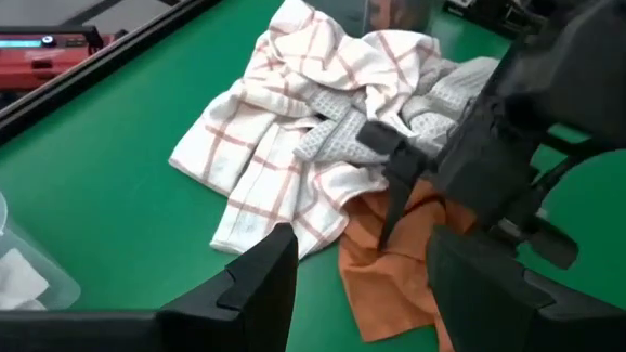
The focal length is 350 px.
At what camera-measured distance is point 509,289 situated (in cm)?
6.2

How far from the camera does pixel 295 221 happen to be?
1.149 ft

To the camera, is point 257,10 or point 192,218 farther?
point 257,10

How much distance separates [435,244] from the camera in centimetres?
9.3

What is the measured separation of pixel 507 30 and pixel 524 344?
64.2cm

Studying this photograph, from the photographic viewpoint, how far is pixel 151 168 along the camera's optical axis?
40.1 cm

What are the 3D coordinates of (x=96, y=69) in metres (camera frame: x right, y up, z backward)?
(-0.273, 0.134, -0.453)

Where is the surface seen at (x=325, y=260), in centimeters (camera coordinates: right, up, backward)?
(1.3, -8.5, -34.9)

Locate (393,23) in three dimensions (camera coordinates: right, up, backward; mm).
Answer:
(108, 203, -463)

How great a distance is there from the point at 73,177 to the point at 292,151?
24.1 centimetres

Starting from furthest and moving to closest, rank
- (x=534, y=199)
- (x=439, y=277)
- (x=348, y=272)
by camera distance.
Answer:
(x=348, y=272), (x=534, y=199), (x=439, y=277)

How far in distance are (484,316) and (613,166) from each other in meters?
0.529

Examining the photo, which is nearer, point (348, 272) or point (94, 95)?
point (348, 272)

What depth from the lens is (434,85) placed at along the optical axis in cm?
44.0

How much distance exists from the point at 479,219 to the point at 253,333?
0.642ft

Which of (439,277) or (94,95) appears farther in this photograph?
(94,95)

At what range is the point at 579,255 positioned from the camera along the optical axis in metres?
0.376

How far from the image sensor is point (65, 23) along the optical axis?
1805 millimetres

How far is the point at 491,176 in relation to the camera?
0.693 ft

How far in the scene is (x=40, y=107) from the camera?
0.418 meters

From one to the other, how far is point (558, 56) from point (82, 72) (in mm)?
499

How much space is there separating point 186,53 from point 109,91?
4.45 inches

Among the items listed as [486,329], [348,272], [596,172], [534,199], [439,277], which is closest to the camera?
[486,329]
